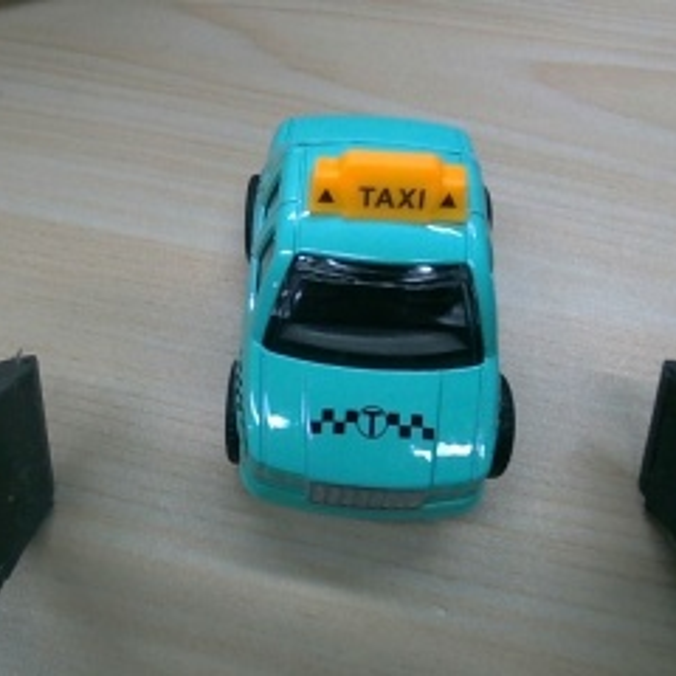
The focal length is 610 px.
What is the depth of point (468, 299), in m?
0.080
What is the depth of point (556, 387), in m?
0.107
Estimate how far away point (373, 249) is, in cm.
8.0
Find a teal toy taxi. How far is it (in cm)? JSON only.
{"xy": [370, 401], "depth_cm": 7.9}
